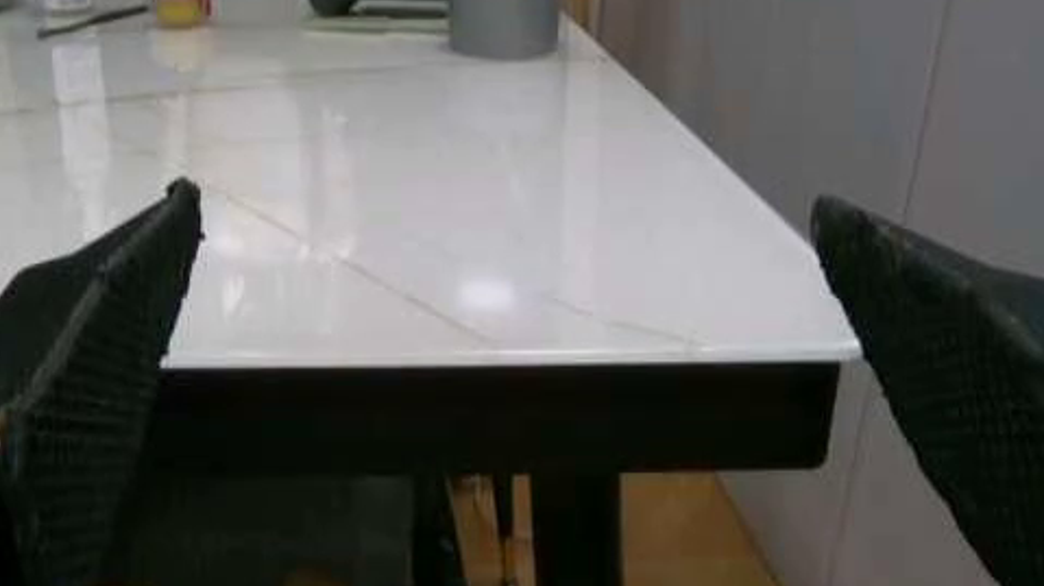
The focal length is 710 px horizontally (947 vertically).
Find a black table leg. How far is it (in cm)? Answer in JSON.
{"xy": [574, 508], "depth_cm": 34.6}
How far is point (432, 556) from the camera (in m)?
1.155
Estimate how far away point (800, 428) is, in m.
0.267
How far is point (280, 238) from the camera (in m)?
0.316
